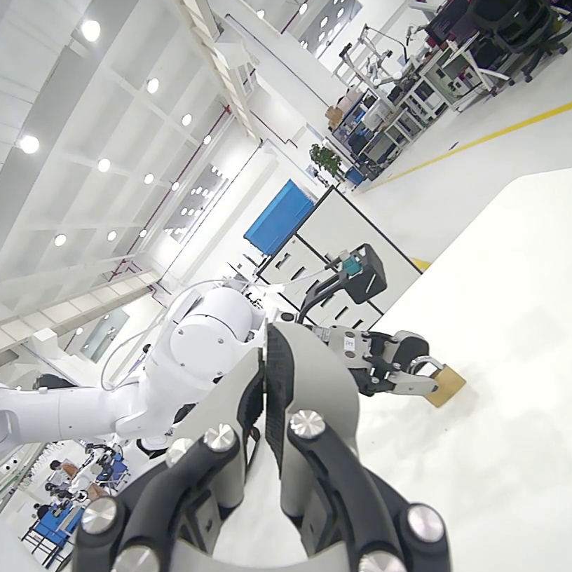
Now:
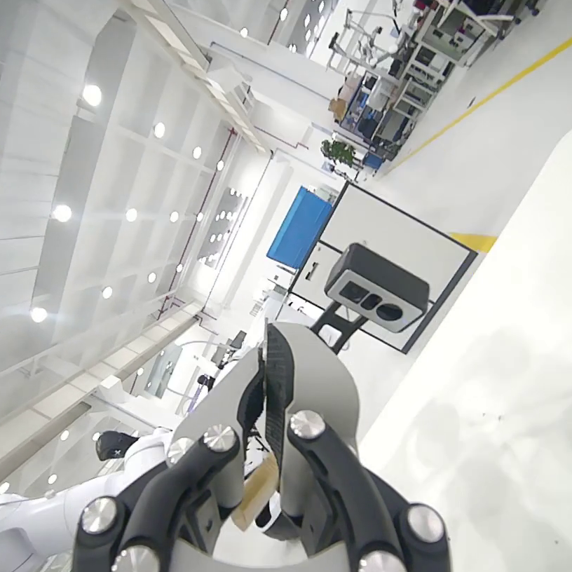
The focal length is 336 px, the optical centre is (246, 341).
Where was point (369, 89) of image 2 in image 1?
[367, 107]
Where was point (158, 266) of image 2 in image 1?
[120, 225]
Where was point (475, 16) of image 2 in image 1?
[476, 67]
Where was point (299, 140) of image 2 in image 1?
[290, 137]
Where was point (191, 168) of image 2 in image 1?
[177, 134]
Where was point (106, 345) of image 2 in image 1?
[48, 296]
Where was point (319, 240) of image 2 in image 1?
[295, 234]
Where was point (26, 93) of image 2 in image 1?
[24, 8]
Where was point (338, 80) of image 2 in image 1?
[340, 90]
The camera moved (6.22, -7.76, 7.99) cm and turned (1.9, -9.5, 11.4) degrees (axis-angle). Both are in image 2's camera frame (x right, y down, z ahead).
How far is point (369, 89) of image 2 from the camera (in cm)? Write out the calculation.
In image 1: (367, 107)
Lens distortion: too large to triangulate
Depth ≈ 515.9 cm
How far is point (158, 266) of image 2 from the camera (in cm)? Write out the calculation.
In image 1: (120, 225)
Lens distortion: small
Corrected for the turn = (120, 225) rotated by (-1.9, 9.5, -11.4) degrees = (163, 263)
Shift in x = 163 − 158 = 5 px, too small to triangulate
Depth ≈ 593.8 cm
